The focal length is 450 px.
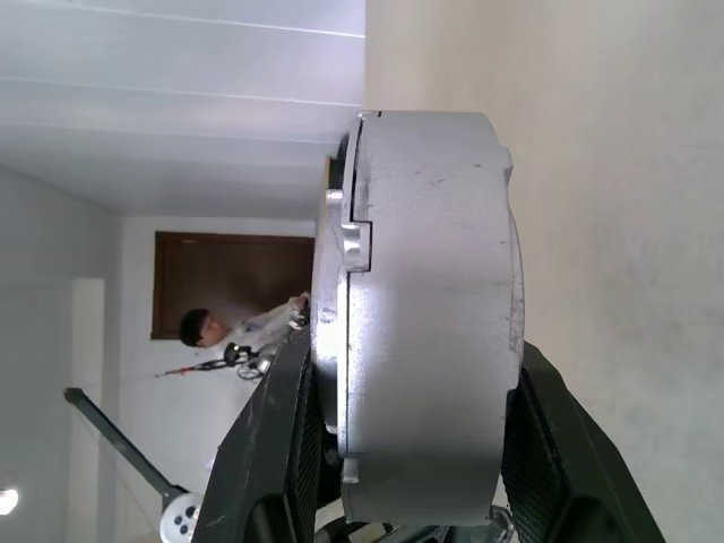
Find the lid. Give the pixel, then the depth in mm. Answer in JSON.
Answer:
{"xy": [341, 284], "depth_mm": 69}

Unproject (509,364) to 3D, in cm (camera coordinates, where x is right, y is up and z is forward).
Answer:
(2.3, -1.4, 6.7)

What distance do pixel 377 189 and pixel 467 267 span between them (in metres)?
0.020

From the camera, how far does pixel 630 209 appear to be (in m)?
0.142

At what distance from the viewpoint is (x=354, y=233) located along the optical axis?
7.1cm

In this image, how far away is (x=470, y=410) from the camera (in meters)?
0.068

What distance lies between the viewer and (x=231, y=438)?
2.65 inches

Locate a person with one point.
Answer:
[201, 328]

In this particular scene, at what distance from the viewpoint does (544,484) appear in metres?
0.064

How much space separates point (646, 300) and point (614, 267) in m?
0.017

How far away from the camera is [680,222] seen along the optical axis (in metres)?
0.124

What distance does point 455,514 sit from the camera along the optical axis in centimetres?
7.5

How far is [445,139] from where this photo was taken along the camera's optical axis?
3.29 inches

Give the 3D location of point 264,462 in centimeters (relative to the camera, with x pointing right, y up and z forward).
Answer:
(-1.3, -2.6, 6.1)

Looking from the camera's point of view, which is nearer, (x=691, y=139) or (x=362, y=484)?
(x=362, y=484)

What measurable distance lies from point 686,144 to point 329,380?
0.393ft

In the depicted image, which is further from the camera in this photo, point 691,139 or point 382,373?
point 691,139

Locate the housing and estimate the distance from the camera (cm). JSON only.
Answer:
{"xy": [430, 307], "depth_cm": 6.8}

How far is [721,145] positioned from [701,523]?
9.8cm
